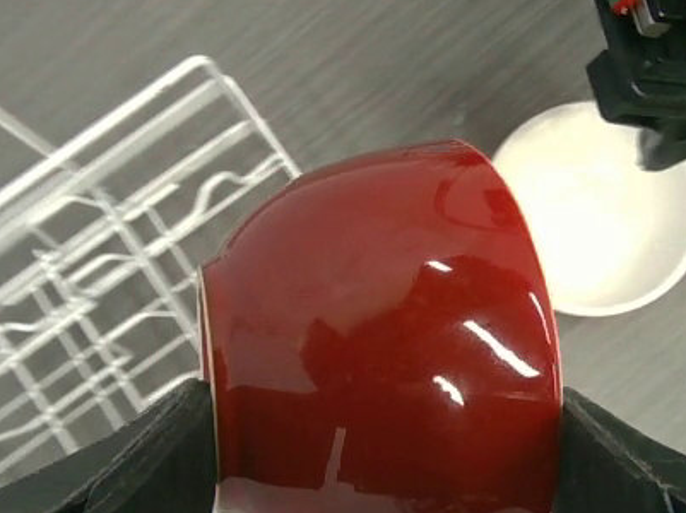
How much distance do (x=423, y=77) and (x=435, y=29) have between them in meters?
0.033

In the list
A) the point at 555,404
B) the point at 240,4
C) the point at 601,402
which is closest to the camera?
the point at 555,404

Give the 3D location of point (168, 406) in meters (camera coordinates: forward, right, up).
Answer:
(0.123, -0.032, -0.027)

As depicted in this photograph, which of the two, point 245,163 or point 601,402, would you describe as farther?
point 245,163

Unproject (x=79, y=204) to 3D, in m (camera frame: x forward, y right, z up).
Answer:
(0.457, -0.171, 0.033)

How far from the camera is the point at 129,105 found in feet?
1.028

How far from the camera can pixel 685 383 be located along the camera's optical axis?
14.89 inches

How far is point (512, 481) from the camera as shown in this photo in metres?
0.124

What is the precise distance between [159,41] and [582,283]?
0.322 meters

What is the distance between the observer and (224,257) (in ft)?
0.503

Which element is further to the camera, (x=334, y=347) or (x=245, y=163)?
(x=245, y=163)

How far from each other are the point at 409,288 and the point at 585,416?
39 mm

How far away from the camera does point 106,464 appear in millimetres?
94

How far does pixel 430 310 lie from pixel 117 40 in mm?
427

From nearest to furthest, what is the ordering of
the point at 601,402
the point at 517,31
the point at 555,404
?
1. the point at 555,404
2. the point at 601,402
3. the point at 517,31

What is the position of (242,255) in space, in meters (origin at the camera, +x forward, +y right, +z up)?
(0.147, -0.021, 0.000)

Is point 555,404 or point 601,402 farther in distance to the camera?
point 601,402

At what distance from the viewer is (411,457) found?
4.84 inches

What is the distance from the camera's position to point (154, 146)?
46.5 cm

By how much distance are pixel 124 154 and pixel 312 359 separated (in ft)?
0.853

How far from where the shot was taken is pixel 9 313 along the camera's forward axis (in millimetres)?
437

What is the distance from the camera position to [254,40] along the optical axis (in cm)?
46.6

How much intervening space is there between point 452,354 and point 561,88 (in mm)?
346
